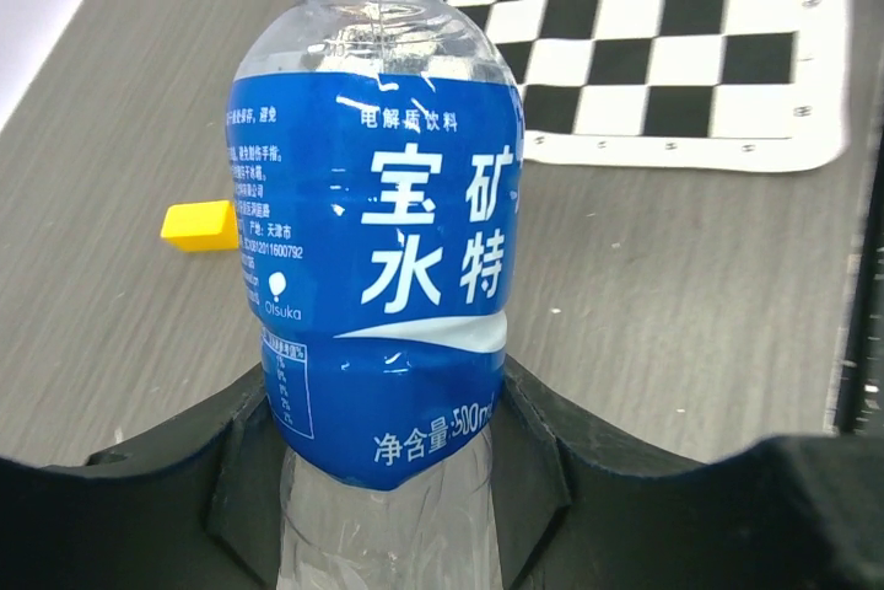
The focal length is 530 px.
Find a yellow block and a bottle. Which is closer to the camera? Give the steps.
Yellow block: at (198, 230), depth ≈ 36.1 cm
Bottle: at (375, 122), depth ≈ 8.1 cm
Depths: 8.1 < 36.1
Closer to the camera: bottle
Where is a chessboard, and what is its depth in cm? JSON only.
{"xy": [668, 82], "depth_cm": 31.5}
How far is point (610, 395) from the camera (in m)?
0.265
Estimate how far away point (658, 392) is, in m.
0.258
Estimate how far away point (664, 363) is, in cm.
26.2
